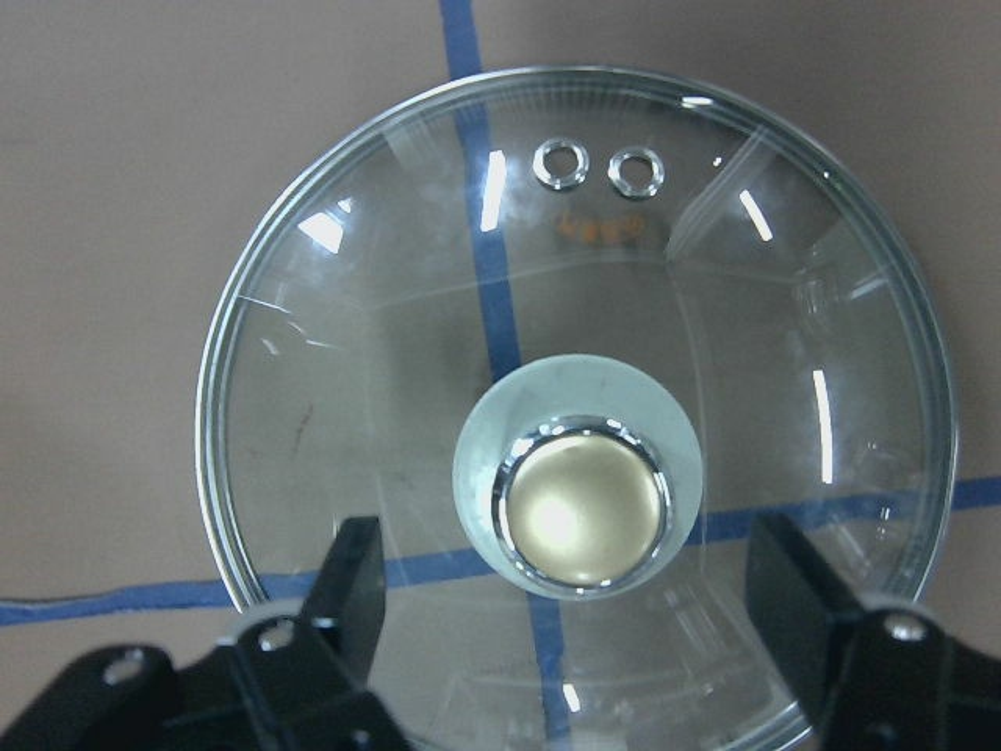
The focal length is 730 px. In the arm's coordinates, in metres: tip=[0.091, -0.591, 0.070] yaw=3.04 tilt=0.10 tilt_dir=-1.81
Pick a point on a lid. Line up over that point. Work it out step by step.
Lid: pixel (571, 319)
Spot straight below the gripper: (562, 531)
Offset right in the image ≈ 0.007 m
Offset up in the image ≈ 0.047 m
Image right, in the arm's axes = (cos(yaw), sin(yaw)) = (cos(3.04), sin(3.04)) = (-0.995, 0.101)
Image up, in the arm's axes = (-sin(yaw), cos(yaw)) = (-0.101, -0.995)
Move = offset right × image right + offset up × image up = 0.007 × (-0.995, 0.101) + 0.047 × (-0.101, -0.995) = (-0.012, -0.046) m
Goal = tip + move = (0.091, -0.591) + (-0.012, -0.046) = (0.079, -0.637) m
Length of the move = √((-0.012)² + (-0.046)²) = 0.048 m
Lined up before the move (within 0.02 m)? 0.048 ≥ 0.02, so no
